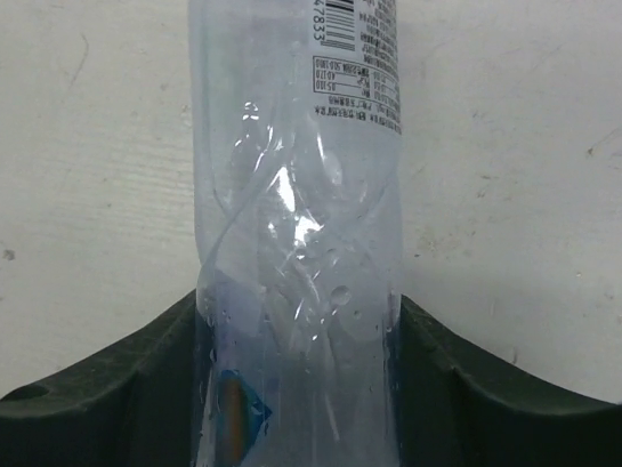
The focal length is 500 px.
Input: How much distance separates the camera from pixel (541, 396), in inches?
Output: 2.9 inches
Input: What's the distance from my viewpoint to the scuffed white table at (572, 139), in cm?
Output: 15.5 centimeters
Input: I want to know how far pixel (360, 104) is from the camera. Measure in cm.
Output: 12.2 centimeters
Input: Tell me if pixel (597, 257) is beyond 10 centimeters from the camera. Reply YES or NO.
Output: YES
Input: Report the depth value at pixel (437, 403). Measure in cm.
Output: 9.0 centimeters
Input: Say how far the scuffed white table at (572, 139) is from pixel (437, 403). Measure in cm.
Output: 10.7 centimeters
